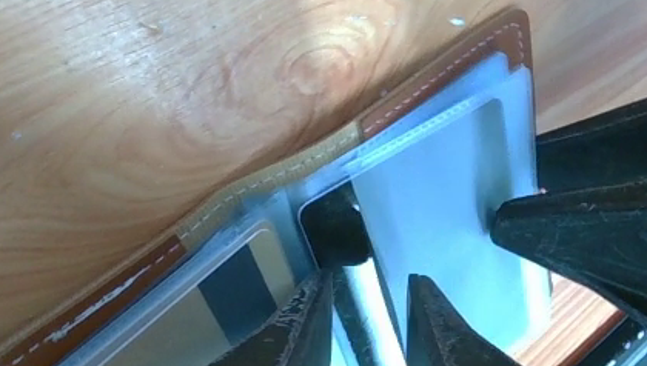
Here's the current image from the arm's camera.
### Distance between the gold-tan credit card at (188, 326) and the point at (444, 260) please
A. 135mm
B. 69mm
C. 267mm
B

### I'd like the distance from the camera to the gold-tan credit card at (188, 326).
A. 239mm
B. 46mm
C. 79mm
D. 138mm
D

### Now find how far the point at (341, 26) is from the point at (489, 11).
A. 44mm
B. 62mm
A

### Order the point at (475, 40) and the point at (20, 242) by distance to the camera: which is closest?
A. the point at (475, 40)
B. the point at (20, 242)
B

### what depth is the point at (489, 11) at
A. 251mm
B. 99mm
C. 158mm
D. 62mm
C

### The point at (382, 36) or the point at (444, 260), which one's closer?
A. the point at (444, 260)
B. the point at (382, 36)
B

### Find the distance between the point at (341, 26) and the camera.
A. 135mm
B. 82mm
A

